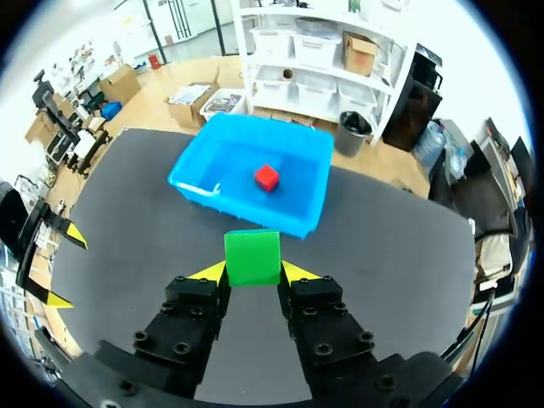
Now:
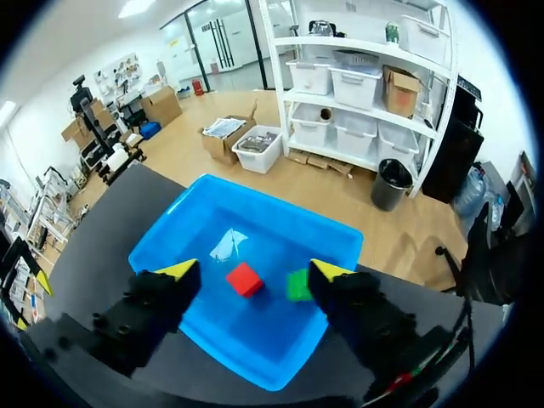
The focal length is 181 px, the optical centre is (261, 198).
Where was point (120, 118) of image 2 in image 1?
[80, 105]
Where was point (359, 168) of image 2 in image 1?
[320, 121]
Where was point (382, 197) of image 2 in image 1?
[345, 145]
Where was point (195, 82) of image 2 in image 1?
[152, 56]
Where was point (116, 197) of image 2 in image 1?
[116, 160]
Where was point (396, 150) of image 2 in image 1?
[355, 104]
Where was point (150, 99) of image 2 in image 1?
[109, 80]
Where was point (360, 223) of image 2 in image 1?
hidden
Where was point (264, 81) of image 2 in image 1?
[222, 47]
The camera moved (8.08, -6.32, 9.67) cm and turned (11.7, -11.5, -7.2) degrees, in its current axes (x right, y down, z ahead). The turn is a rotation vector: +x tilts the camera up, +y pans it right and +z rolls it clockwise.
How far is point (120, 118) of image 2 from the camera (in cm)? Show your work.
Same point in image 1: (80, 105)
Lens distortion: too large to triangulate
Depth by eye ≈ 222.2 cm
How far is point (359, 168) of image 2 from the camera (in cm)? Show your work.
Same point in image 1: (320, 121)
Lens distortion: too large to triangulate
Depth by eye ≈ 126.1 cm
